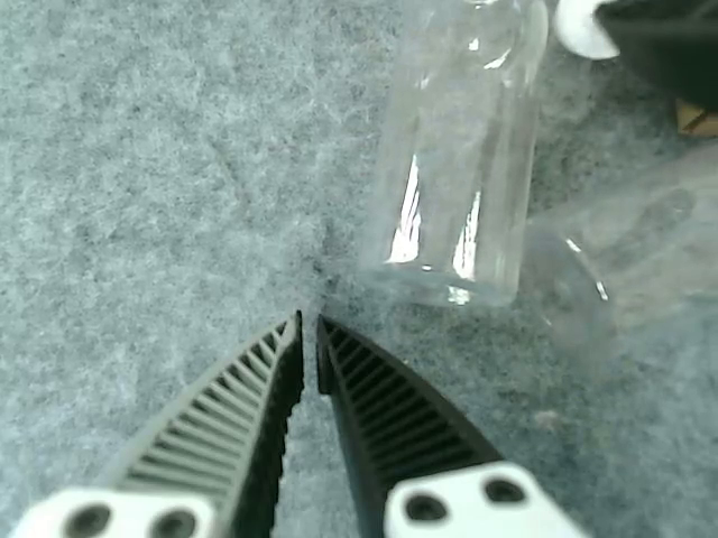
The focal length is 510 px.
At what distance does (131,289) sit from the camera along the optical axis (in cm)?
14.9

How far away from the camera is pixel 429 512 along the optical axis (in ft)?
0.24

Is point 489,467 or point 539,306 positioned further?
point 539,306

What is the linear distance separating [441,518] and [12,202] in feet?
0.51

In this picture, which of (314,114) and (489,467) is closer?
(489,467)

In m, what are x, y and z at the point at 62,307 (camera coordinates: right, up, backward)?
(-0.087, -0.010, -0.149)

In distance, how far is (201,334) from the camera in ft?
0.48

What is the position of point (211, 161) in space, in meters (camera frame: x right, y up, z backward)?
(-0.045, 0.034, -0.155)

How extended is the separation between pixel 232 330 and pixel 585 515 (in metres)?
0.11

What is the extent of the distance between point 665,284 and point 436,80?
87mm

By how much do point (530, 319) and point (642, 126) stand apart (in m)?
0.07

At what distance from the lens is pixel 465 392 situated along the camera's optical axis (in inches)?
5.43

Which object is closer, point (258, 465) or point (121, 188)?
point (258, 465)

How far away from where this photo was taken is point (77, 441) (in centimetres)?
14.2

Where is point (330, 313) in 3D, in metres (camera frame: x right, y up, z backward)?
(-0.008, -0.011, -0.144)

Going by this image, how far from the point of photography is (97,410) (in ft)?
0.47

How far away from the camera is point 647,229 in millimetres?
144

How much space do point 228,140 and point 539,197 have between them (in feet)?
0.31

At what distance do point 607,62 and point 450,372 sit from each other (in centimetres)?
10.7

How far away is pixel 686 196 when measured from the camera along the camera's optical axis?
0.480ft

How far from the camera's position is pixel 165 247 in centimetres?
15.1
